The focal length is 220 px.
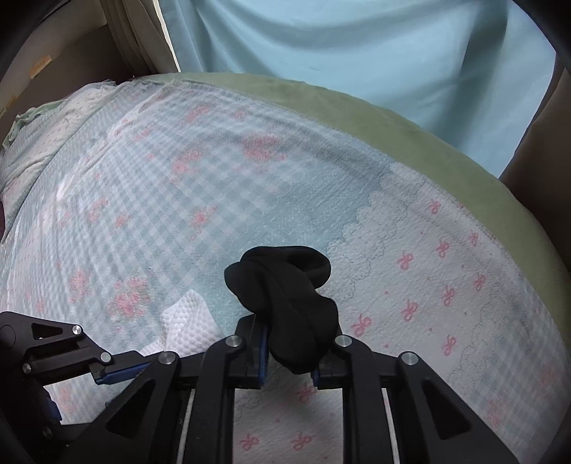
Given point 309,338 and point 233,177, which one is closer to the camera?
point 309,338

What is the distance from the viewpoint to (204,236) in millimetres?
182

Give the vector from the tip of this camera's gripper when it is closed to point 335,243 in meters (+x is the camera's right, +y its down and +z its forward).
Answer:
(0.037, -0.037, 0.038)

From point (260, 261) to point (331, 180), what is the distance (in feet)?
0.405

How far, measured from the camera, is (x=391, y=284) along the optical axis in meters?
0.147

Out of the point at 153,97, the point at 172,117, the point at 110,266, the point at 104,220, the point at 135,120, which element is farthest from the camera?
the point at 153,97

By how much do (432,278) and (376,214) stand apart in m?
0.071

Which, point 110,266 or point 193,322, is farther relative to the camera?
point 110,266

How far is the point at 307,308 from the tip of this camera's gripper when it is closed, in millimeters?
47

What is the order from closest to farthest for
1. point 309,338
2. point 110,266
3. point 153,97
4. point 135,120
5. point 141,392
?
point 141,392 < point 309,338 < point 110,266 < point 135,120 < point 153,97

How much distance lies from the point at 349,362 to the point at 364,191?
6.11 inches

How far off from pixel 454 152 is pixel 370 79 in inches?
13.08

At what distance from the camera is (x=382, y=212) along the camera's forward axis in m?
0.173

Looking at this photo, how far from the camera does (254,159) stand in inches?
8.41

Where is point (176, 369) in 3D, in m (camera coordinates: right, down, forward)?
(-0.038, 0.044, 0.060)

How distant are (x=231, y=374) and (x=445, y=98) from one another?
56.7 centimetres

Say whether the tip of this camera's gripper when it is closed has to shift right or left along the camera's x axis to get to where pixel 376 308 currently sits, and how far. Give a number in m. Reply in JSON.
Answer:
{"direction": "right", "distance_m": 0.063}

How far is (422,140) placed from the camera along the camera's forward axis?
0.702 ft

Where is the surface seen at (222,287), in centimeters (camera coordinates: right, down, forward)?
(-4.9, 3.3, 16.2)

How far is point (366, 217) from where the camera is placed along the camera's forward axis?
0.173m

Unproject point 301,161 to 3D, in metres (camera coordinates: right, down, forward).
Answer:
(0.016, -0.082, 0.206)

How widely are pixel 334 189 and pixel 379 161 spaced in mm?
60

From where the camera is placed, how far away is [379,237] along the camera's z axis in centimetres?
16.5

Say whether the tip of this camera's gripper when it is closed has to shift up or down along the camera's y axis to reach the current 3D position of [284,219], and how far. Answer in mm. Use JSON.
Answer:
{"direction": "up", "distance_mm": 57}

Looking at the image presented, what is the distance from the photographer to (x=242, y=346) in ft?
0.242

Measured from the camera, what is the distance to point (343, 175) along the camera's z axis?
7.64 inches
